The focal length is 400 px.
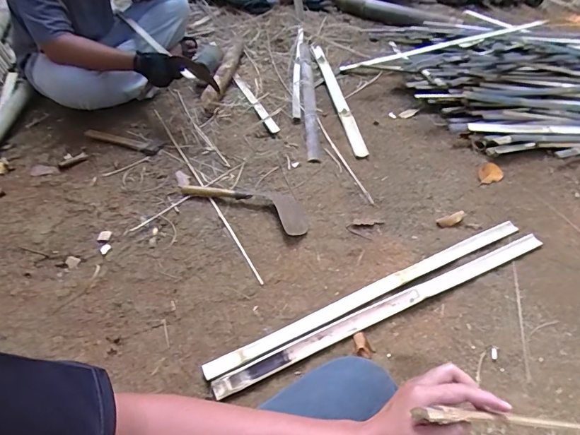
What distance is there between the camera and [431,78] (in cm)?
155.5

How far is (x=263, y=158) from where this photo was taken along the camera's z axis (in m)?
1.290

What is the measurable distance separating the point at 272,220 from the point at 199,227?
196mm

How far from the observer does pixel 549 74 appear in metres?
1.583

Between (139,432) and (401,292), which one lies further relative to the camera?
(401,292)

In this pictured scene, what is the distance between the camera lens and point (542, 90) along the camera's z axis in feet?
4.903

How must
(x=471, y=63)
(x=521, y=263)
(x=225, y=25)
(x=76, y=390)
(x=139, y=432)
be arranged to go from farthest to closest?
(x=225, y=25) → (x=471, y=63) → (x=521, y=263) → (x=139, y=432) → (x=76, y=390)

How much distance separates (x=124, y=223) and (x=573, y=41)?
1.939 m

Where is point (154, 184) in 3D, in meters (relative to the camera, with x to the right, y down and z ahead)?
(-0.402, -0.098, 1.188)

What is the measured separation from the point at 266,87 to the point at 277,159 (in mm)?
448

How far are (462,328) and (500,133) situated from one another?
0.782 meters

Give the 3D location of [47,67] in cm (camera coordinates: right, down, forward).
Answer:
(-78.6, -48.6, 129.4)

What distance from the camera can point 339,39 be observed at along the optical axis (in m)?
1.966

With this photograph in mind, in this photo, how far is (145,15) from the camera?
4.856 feet

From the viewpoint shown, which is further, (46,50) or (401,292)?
(46,50)

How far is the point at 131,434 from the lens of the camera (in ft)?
1.196

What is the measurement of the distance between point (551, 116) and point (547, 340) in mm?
914

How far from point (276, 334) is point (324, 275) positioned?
201mm

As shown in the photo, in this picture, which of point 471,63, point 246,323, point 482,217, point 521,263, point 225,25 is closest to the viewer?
point 246,323

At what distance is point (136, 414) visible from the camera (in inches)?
14.84

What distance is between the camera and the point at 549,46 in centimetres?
166.3

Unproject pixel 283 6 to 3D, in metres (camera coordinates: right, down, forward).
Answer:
(-0.033, -1.144, 2.169)

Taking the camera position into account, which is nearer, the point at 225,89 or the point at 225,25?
the point at 225,89
